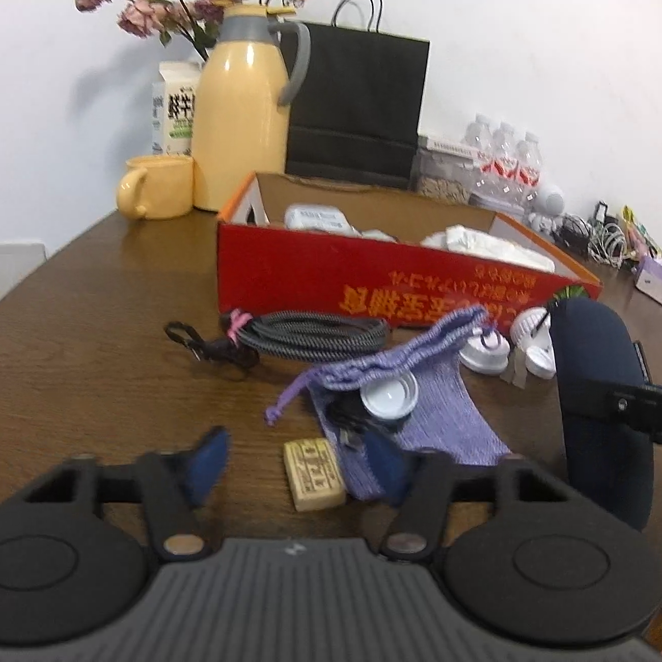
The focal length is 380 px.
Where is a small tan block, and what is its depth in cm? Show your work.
Location: (314, 475)
Endpoints: (287, 480), (339, 468)
Apparent size = sqrt((339 - 287)^2 + (480 - 468)^2) = 53 px
Real size ≈ 2.3 cm
Depth = focal length * real size / apparent size = 380 * 2.3 / 53 = 16.5 cm
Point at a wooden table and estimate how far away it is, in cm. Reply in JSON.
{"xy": [44, 367], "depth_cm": 20.8}
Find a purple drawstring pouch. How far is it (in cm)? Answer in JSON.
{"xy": [442, 406], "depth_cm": 20.5}
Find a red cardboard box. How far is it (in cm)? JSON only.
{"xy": [350, 284], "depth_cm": 25.9}
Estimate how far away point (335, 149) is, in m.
0.591
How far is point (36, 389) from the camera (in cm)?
19.1
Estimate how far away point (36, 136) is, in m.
0.639
